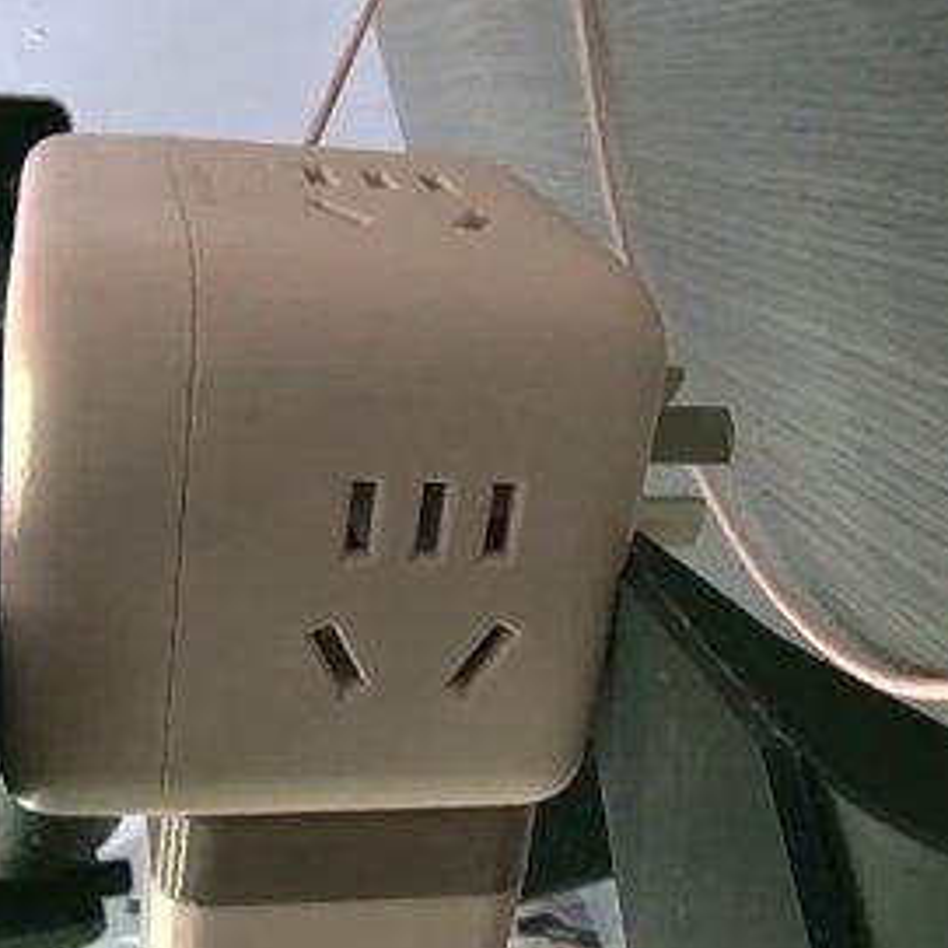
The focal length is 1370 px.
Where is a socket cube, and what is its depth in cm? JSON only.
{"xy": [295, 491], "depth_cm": 11.8}
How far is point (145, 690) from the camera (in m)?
0.123
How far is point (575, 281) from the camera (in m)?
0.121
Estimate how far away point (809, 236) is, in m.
0.208
